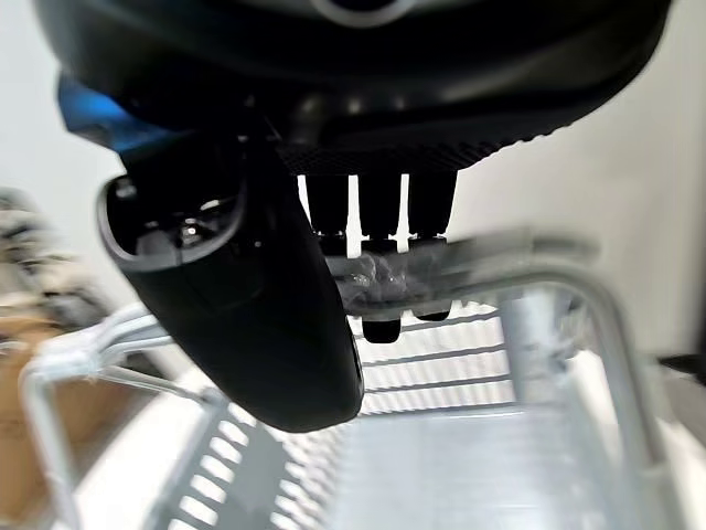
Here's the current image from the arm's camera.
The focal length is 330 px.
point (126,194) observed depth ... 5.4 cm
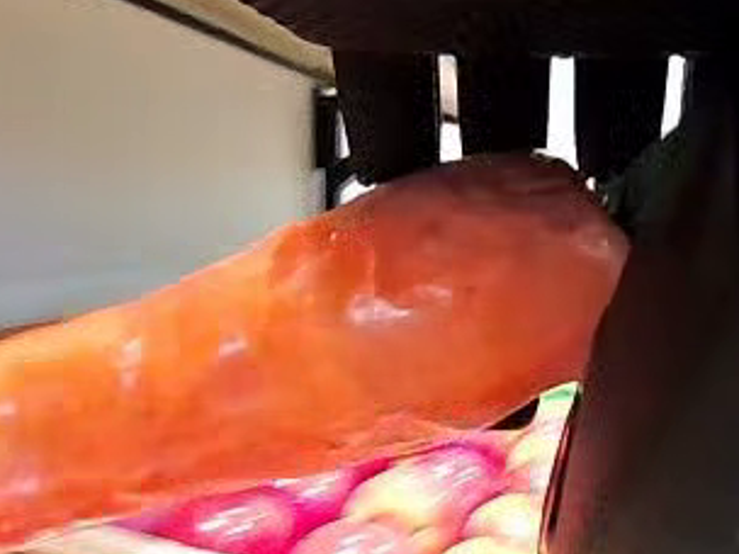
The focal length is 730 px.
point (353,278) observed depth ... 9.6 cm
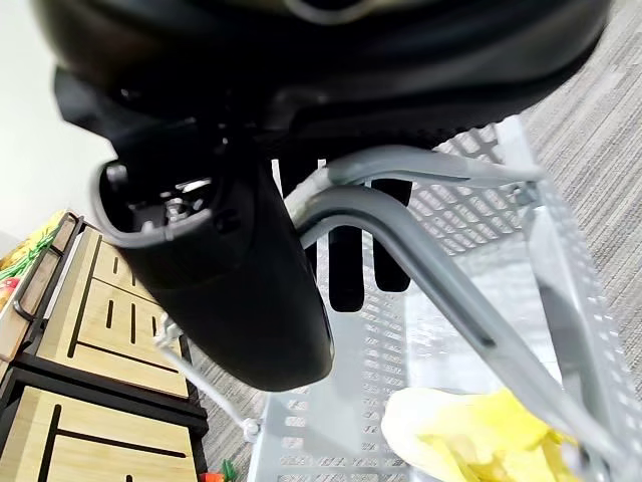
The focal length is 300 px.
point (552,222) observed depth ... 17.7 cm
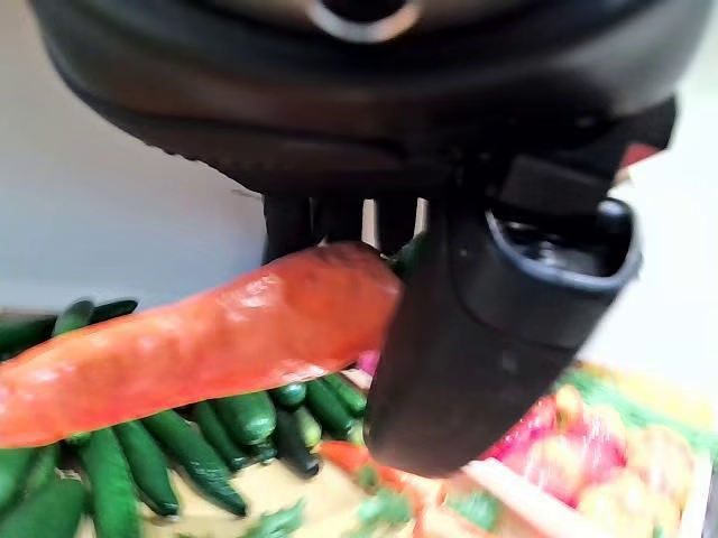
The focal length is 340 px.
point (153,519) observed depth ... 24.0 cm
